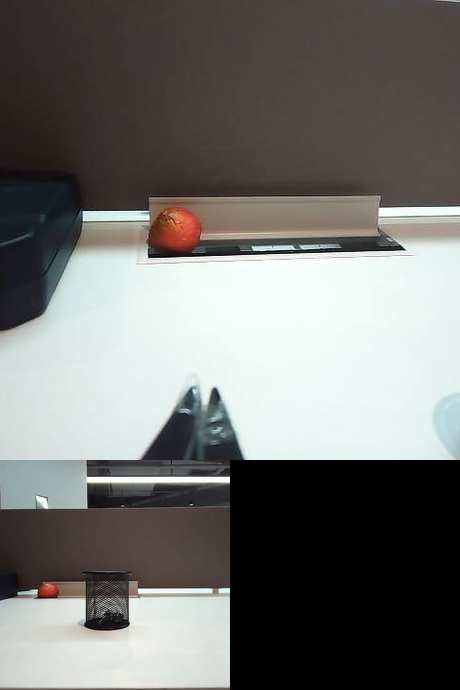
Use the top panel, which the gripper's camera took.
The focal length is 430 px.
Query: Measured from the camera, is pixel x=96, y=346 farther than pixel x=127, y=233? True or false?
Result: False.
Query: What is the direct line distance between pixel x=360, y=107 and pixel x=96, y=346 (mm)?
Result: 514
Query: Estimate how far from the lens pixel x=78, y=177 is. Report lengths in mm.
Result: 658
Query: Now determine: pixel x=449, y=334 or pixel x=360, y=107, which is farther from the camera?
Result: pixel x=360, y=107
